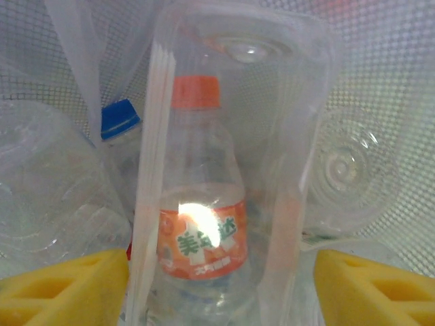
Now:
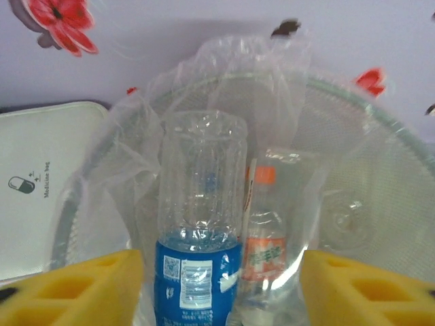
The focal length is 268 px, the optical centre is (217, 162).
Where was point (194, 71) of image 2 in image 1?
out of view
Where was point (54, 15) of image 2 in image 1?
out of view
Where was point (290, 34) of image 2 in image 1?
out of view
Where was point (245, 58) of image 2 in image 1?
out of view
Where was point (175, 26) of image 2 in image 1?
out of view
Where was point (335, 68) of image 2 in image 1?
out of view
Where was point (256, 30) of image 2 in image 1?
out of view
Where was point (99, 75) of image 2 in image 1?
out of view
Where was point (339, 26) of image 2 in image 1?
out of view
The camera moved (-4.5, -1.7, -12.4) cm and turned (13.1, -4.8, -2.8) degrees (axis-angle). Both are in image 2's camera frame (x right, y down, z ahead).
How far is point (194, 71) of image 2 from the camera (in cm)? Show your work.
Same point in image 1: out of view, so can't triangulate
Estimated depth ~ 20.6 cm
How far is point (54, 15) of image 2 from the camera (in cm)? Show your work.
Same point in image 1: out of view, so can't triangulate
Estimated depth ~ 30.2 cm
